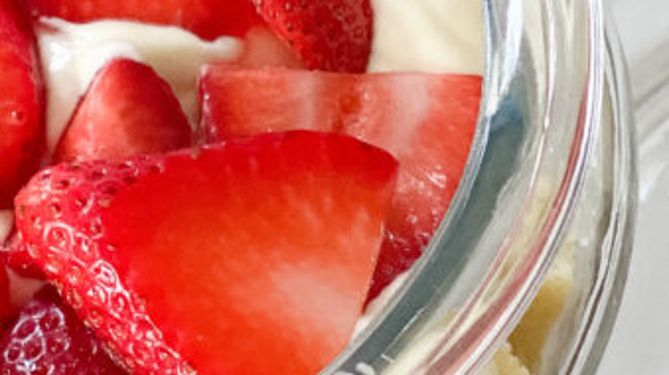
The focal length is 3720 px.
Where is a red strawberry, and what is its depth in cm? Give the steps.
Position in the image: (214, 265)
Edge pixels: (46, 273), (373, 257)
Span in the image = sqrt((373 - 46)^2 + (273 - 257)^2) = 327 px
Physical span: about 4.0 cm
Depth = focal length * physical span / span in the image = 3720 * 4.0 / 327 = 45.5 cm
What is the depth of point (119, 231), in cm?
44.9
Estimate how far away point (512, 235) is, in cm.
45.2
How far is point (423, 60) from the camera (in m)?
0.503
